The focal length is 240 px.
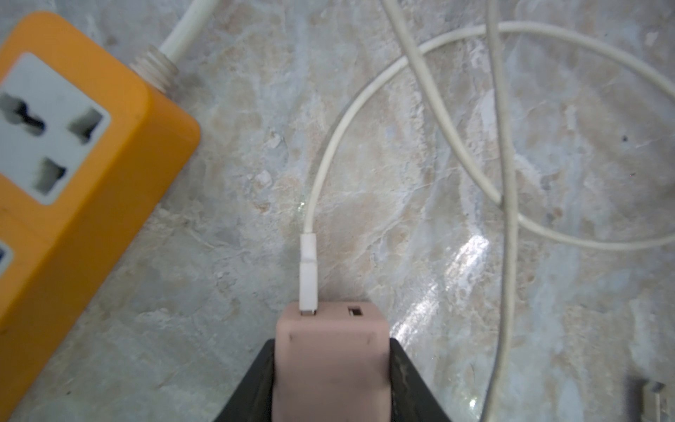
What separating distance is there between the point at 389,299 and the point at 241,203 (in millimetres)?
77

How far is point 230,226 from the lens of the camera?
4.13 inches

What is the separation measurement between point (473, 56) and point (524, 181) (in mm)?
59

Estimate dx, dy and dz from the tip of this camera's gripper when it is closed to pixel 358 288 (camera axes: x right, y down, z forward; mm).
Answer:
(11, -20, 10)

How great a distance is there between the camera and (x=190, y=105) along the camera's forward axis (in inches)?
4.16

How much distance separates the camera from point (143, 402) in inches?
4.03

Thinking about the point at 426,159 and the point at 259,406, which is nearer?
the point at 259,406

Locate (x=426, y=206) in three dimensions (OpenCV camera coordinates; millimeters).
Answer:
(43, -3, 107)

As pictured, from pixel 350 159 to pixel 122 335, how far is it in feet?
0.405

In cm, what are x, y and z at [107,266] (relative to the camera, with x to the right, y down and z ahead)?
(-9.4, 2.0, 9.9)

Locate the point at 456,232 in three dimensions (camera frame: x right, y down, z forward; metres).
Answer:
(0.057, 0.008, 0.107)

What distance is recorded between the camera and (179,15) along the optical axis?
107 mm

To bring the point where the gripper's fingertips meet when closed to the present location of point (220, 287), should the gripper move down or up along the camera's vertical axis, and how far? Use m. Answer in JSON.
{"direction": "up", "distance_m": 0.021}

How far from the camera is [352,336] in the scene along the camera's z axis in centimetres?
7.9

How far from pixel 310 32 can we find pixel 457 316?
0.453ft

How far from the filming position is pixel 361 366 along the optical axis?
7.8 centimetres

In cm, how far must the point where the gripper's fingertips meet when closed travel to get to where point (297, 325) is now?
2.5

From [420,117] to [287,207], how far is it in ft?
0.236

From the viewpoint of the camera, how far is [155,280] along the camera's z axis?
4.08 inches

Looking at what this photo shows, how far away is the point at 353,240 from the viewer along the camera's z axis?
10.6 cm

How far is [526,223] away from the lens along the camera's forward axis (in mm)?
108

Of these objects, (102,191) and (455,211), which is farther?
(455,211)

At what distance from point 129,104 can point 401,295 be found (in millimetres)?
121

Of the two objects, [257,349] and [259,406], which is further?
[257,349]

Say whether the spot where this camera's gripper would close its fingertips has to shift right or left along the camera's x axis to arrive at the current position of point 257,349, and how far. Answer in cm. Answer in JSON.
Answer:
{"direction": "left", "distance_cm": 3.3}
